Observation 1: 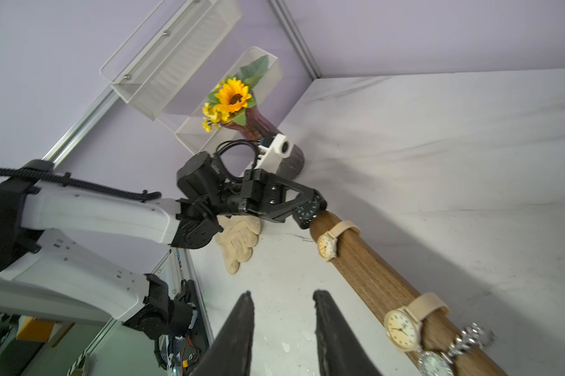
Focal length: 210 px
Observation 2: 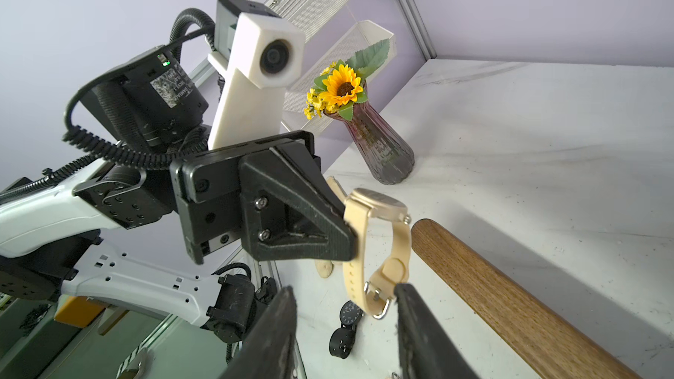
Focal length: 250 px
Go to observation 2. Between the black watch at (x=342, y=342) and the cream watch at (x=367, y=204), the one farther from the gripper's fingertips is the black watch.
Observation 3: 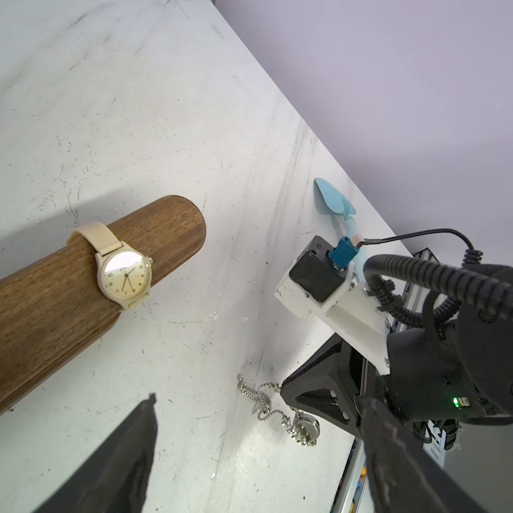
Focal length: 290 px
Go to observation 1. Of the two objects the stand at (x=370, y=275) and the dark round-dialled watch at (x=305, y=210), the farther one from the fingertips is the dark round-dialled watch.
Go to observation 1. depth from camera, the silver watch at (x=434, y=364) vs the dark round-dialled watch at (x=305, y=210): closer
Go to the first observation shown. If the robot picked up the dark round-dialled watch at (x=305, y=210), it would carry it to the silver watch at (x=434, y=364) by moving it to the right in the frame.
